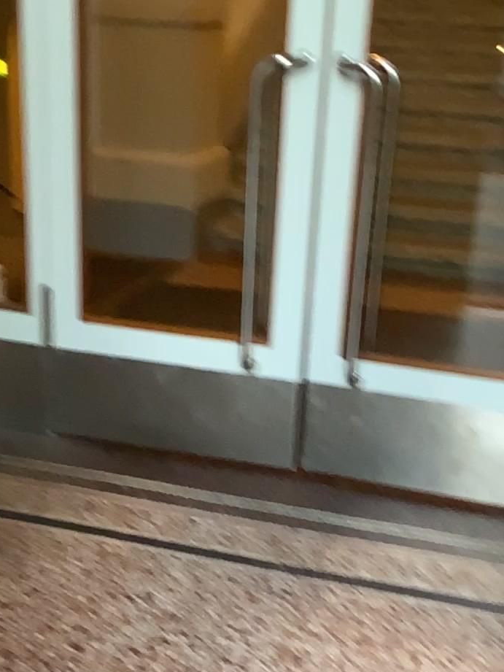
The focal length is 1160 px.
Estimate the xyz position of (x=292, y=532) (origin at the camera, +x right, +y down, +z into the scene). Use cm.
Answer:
(11, 56, 327)

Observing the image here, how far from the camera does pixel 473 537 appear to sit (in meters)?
3.29

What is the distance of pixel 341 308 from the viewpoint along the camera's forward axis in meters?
3.51

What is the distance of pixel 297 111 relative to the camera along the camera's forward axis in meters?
3.35

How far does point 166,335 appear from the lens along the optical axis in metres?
3.63

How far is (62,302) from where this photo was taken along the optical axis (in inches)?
147

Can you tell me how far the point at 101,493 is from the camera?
3448 mm

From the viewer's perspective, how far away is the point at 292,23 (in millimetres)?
3328

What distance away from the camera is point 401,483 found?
3566mm

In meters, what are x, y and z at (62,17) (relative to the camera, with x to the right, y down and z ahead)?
(-0.55, -0.92, 3.45)

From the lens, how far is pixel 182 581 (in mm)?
2981

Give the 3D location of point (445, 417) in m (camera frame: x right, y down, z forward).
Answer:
(0.58, 0.24, 3.46)
